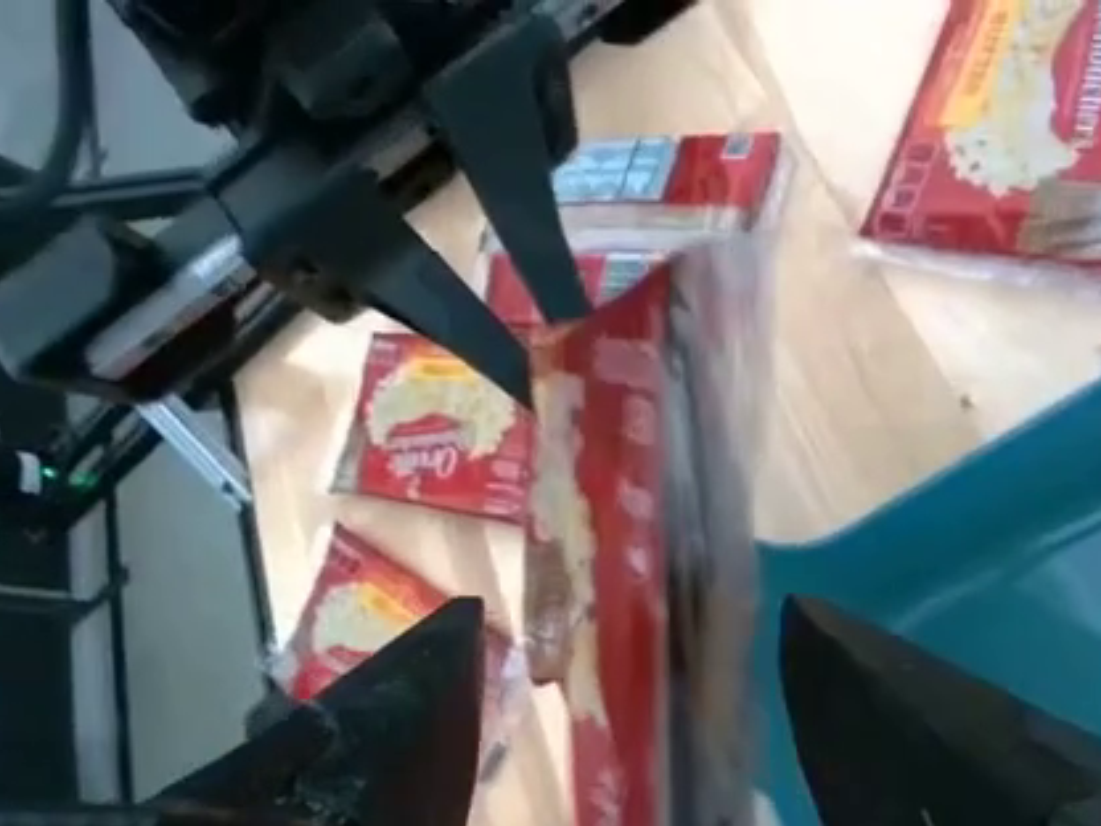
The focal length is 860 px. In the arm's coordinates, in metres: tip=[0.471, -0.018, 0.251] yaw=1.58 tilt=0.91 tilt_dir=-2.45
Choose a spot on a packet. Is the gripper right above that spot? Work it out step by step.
Packet: at (1067, 91)
Going straight down, the gripper lands at: (1024, 702)
Error right in the image ~ 0.049 m
Error up in the image ~ 0.218 m
Image right, in the arm's axes = (cos(yaw), sin(yaw)) = (cos(1.58), sin(1.58)) = (-0.009, 1.000)
Image up, in the arm's axes = (-sin(yaw), cos(yaw)) = (-1.000, -0.009)
Move = error right * image right + error up * image up = 0.049 * (-0.009, 1.000) + 0.218 * (-1.000, -0.009) = (-0.218, 0.047) m
New position = tip + move = (0.471, -0.018) + (-0.218, 0.047) = (0.253, 0.029) m
Length of the move = sqrt((-0.218)**2 + 0.047**2) = 0.223 m
Lined up (within 0.02 m)? 0.223 >= 0.02, so no
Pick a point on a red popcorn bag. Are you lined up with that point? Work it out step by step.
Red popcorn bag: at (432, 451)
Going straight down, the gripper lands at: (1024, 702)
Error right in the image ~ -0.274 m
Error up in the image ~ 0.144 m
Image right, in the arm's axes = (cos(yaw), sin(yaw)) = (cos(1.58), sin(1.58)) = (-0.009, 1.000)
Image up, in the arm's axes = (-sin(yaw), cos(yaw)) = (-1.000, -0.009)
Move = error right * image right + error up * image up = -0.274 * (-0.009, 1.000) + 0.144 * (-1.000, -0.009) = (-0.142, -0.275) m
New position = tip + move = (0.471, -0.018) + (-0.142, -0.275) = (0.329, -0.293) m
Length of the move = sqrt((-0.142)**2 + (-0.275)**2) = 0.309 m
Lined up (within 0.02 m)? 0.309 >= 0.02, so no
